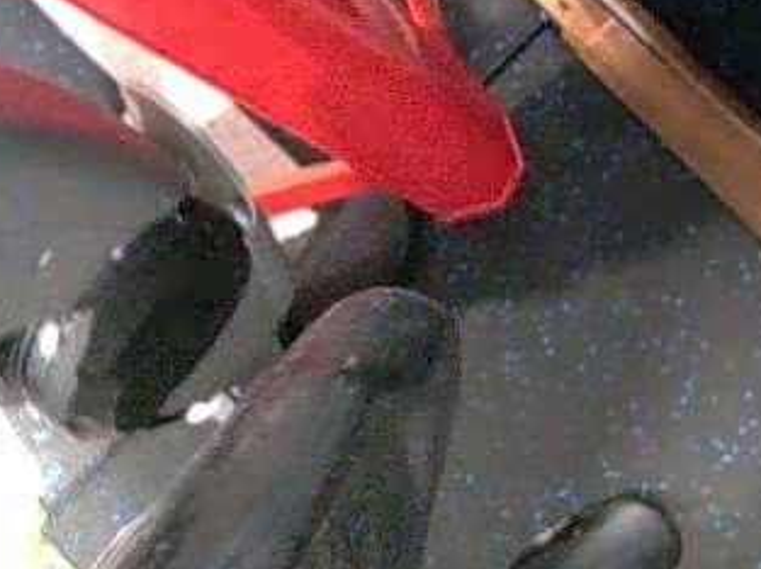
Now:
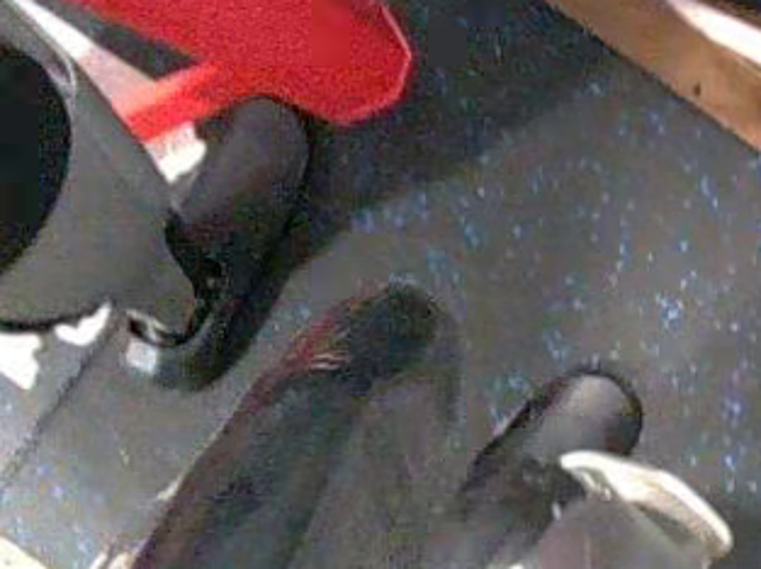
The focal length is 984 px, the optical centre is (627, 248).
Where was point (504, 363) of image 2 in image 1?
[557, 473]
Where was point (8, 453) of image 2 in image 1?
[77, 467]
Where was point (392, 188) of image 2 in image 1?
[482, 288]
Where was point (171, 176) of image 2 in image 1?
[282, 240]
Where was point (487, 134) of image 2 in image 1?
[579, 253]
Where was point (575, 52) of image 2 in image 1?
[675, 188]
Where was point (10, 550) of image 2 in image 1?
[57, 559]
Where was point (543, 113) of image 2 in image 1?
[636, 242]
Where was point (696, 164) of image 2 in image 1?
out of view
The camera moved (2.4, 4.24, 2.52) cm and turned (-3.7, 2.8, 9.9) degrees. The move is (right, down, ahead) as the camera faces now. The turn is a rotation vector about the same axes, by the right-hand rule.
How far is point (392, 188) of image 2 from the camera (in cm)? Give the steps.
Same point in image 1: (482, 288)
Lens distortion: small
With the camera's turn undone = (482, 288) rotated by (3.7, -2.8, -9.9) degrees = (437, 253)
Disparity in y = 253 − 188 = 65 px
Pixels from centre = 253 − 248 = 5 px
Depth = (focal length × move down − pixels from centre × move ahead) / disparity = (984 × 4.24 − 5 × 2.52) / 65 = (4172.16 − 12.6) / 65 = 4159.56 / 65 = 64.0 cm
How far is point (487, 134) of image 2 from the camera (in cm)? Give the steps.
Same point in image 1: (579, 253)
Lens distortion: small
With the camera's turn undone = (579, 253) rotated by (3.7, -2.8, -9.9) degrees = (527, 202)
Disparity in y = 202 − 134 = 68 px
Pixels from centre = 202 − 248 = -46 px
Depth = (focal length × move down − pixels from centre × move ahead) / disparity = (984 × 4.24 − (-46) × 2.52) / 68 = (4172.16 − (-115.92)) / 68 = 4288.08 / 68 = 63.1 cm
